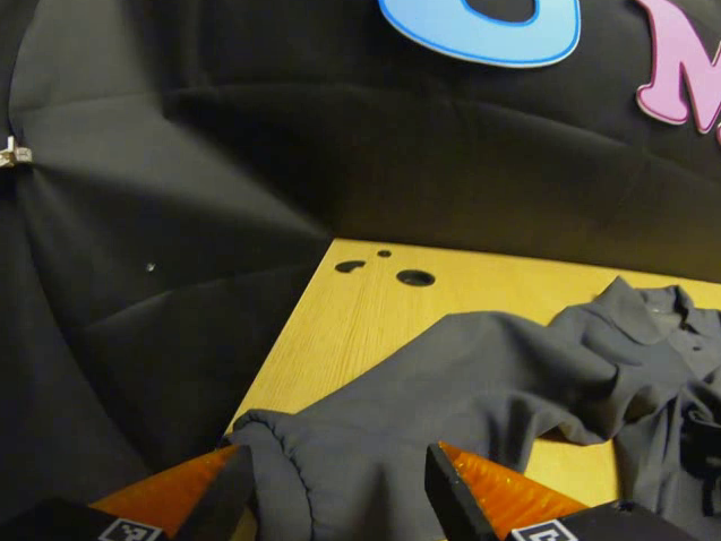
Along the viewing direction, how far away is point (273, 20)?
36.5cm

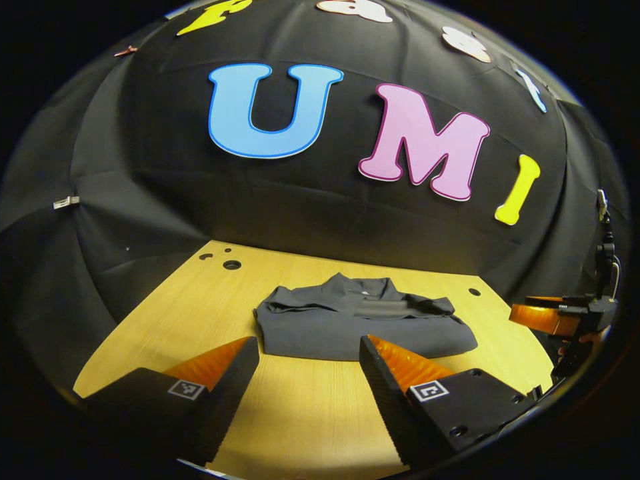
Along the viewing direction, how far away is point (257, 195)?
55.9cm

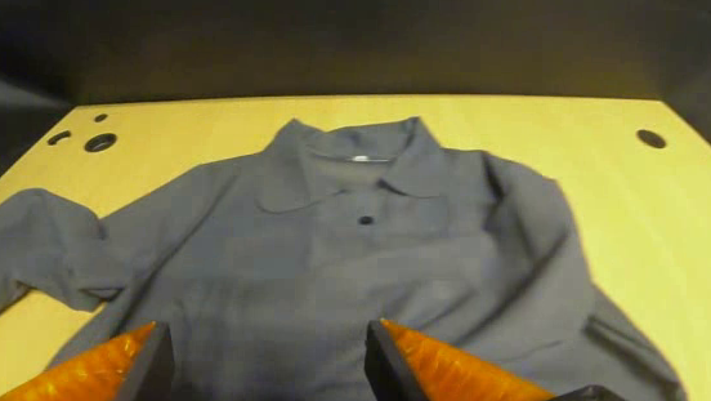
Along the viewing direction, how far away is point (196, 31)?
48.2cm

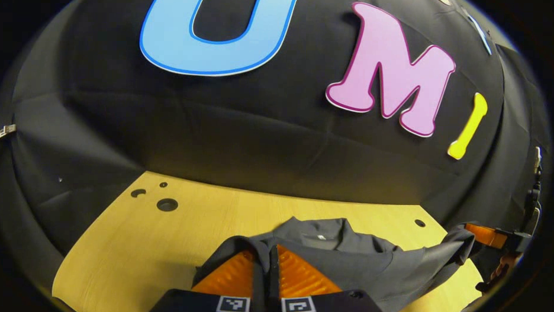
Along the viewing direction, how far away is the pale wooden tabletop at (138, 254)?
24.4cm

